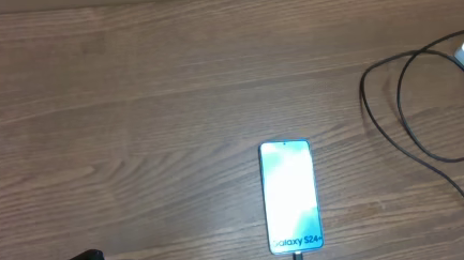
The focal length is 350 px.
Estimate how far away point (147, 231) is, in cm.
45.4
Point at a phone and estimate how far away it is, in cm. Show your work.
Location: (290, 198)
Endpoints: (285, 140), (297, 250)
Size in pixels = √((297 - 285)² + (250 - 140)²) = 111 px
Physical size ≈ 15.8 cm
Depth = focal length · physical size / size in pixels = 350 · 15.8 / 111 = 49.8 cm
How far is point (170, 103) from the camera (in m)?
0.512
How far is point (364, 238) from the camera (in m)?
0.502
